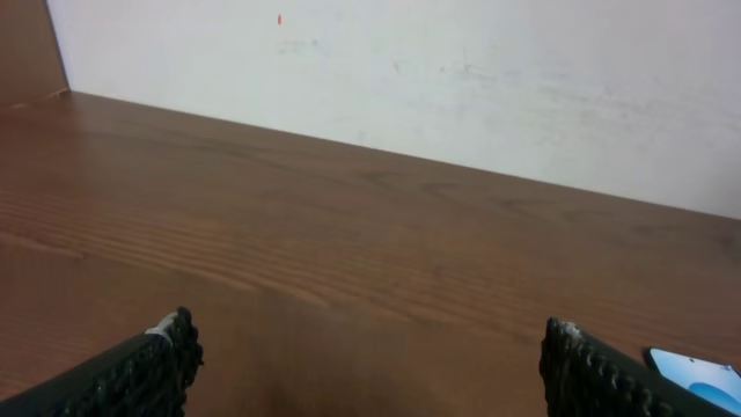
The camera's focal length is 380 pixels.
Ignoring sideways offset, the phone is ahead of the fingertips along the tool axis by 14 cm.
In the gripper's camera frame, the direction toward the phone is down.
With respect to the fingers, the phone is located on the right.
